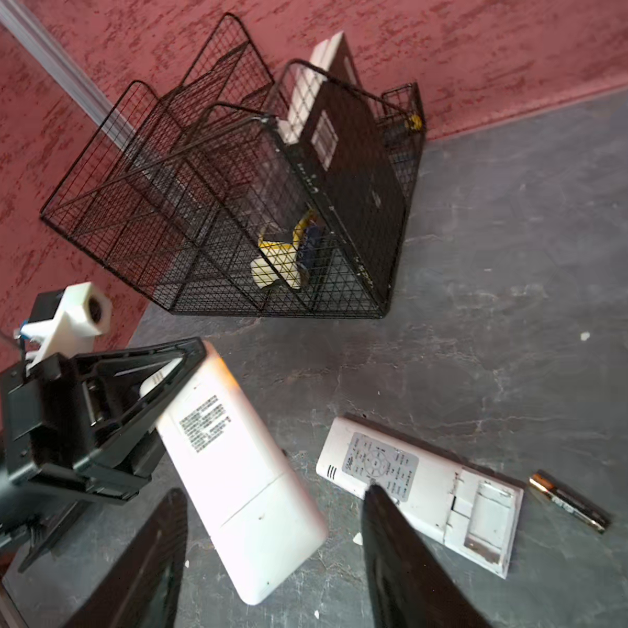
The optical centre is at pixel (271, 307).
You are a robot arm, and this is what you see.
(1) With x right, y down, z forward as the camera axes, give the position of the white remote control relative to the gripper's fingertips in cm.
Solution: (-1.4, 4.2, 9.4)
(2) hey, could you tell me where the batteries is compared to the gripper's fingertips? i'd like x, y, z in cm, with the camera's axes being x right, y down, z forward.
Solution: (20.2, 7.2, 14.1)
